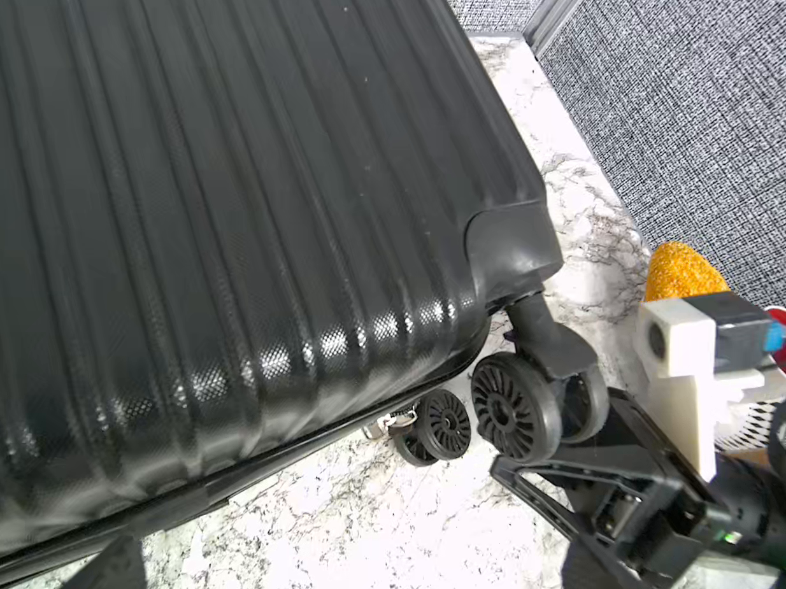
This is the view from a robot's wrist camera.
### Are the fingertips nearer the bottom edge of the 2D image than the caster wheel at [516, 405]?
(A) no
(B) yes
B

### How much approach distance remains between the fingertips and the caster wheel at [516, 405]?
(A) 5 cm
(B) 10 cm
B

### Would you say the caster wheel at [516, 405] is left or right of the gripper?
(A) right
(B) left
A

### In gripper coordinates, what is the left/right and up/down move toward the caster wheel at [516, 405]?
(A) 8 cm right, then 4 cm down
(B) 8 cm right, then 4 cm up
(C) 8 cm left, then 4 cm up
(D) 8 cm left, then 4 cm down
A

